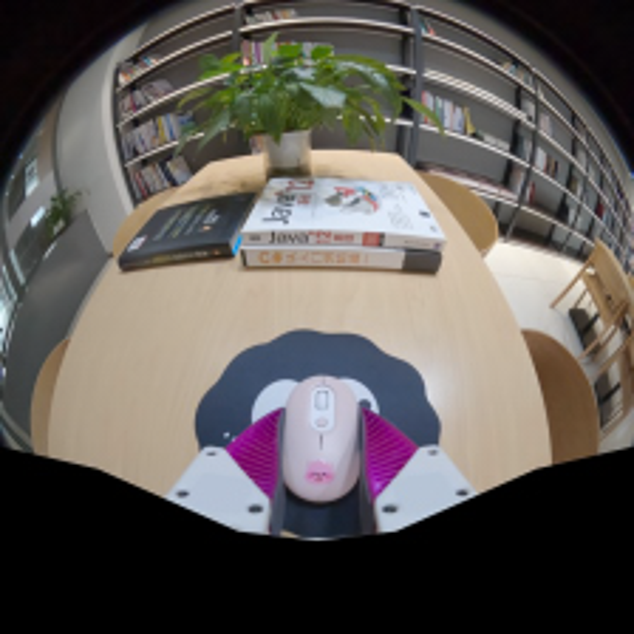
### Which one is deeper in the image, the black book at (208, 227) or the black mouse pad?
The black book

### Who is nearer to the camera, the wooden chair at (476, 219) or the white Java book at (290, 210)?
The white Java book

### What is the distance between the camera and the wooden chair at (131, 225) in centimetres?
56.2 cm

